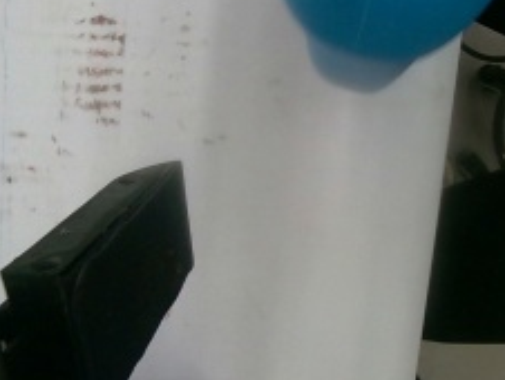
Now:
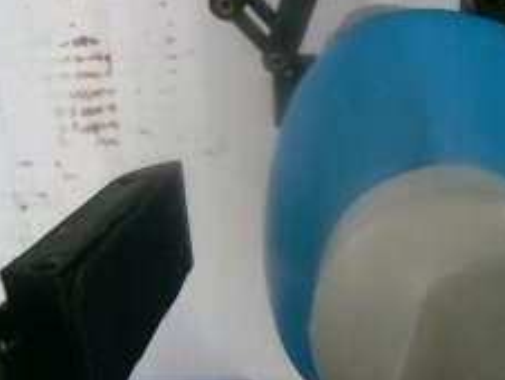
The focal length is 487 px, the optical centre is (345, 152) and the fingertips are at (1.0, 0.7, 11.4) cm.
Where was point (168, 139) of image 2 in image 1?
[169, 124]
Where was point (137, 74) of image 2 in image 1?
[148, 58]
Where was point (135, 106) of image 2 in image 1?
[141, 88]
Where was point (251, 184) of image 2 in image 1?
[246, 177]
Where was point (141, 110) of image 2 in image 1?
[146, 93]
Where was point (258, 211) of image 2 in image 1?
[252, 207]
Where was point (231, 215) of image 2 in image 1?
[221, 208]
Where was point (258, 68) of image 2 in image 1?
[267, 64]
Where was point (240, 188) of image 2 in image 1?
[234, 181]
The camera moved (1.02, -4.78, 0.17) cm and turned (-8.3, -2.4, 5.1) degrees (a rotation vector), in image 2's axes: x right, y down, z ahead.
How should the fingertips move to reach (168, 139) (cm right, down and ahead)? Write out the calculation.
Same point in image 1: (169, 124)
Lens distortion: small
Without the rotation = (169, 124) rotated by (8.3, 2.4, -5.1) degrees = (184, 68)
Parallax in y = 68 - 139 = -71 px
Pixels from centre = 68 - 152 = -84 px
Depth = (focal length * move down - pixels from centre * move ahead) / parallax = (487 * (-4.78) - (-84) * 0.17) / (-71) = (-2327.86 - (-14.28)) / (-71) = -2313.58 / (-71) = 32.6 cm
Right of the camera = (x - centre x) * depth / focal length = (168 - 345) * 32.6 / 487 = -11.8 cm
Down from the camera = (y - centre y) * depth / focal length = (139 - 152) * 32.6 / 487 = -0.9 cm
Offset = (right, down, depth) - fingertips = (-11.8, -0.9, 32.6) - (1.0, 0.7, 11.4) = (-12.8, -1.6, 21.2) cm
Would closing now pinch that exact spot? no
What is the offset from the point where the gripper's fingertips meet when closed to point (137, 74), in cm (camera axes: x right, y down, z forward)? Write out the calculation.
Same point in image 1: (148, 58)
Lens distortion: small
Without the rotation = (148, 58) rotated by (8.3, 2.4, -5.1) degrees = (154, 2)
Parallax in y = 2 - 74 = -72 px
Pixels from centre = 2 - 152 = -150 px
Depth = (focal length * move down - pixels from centre * move ahead) / parallax = (487 * (-4.78) - (-150) * 0.17) / (-72) = (-2327.86 - (-25.5)) / (-72) = -2302.36 / (-72) = 32.0 cm
Right of the camera = (x - centre x) * depth / focal length = (137 - 345) * 32.0 / 487 = -13.7 cm
Down from the camera = (y - centre y) * depth / focal length = (74 - 152) * 32.0 / 487 = -5.1 cm
Offset = (right, down, depth) - fingertips = (-13.7, -5.1, 32.0) - (1.0, 0.7, 11.4) = (-14.7, -5.8, 20.6) cm
Would closing now pinch that exact spot? no
